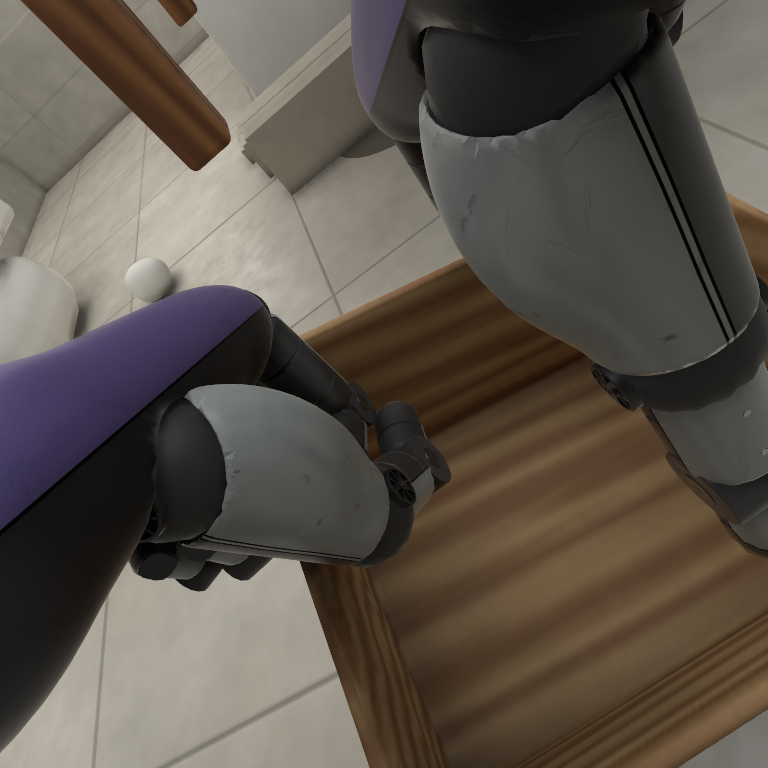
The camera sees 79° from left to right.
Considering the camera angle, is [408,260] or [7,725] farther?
[408,260]

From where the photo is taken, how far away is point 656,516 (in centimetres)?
41.1

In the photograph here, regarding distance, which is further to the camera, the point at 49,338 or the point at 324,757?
the point at 49,338

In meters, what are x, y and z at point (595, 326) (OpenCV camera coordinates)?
(0.048, -0.013, 0.105)

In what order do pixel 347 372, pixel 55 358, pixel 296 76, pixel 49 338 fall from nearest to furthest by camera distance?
pixel 55 358 < pixel 347 372 < pixel 296 76 < pixel 49 338

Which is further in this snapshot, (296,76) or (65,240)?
(65,240)

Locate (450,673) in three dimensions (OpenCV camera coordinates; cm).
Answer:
(5.3, 23.2, 37.3)

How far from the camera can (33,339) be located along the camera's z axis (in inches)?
50.27

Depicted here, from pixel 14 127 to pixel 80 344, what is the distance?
3717 mm

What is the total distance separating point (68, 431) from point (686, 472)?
0.576 feet

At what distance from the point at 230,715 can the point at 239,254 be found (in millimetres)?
978

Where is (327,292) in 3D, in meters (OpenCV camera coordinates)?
(-0.111, -0.180, 0.916)

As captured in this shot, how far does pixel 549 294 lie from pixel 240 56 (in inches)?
70.50

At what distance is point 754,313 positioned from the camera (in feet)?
0.344

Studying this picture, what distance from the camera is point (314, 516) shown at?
0.464 ft

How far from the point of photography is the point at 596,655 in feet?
1.187

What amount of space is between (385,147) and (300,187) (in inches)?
9.84

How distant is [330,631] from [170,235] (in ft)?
5.174

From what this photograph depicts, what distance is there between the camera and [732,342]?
10.6 cm

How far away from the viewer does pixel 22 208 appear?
2750 millimetres

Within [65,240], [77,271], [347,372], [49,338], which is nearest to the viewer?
[347,372]

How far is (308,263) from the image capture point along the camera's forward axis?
3.288ft

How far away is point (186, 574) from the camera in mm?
211
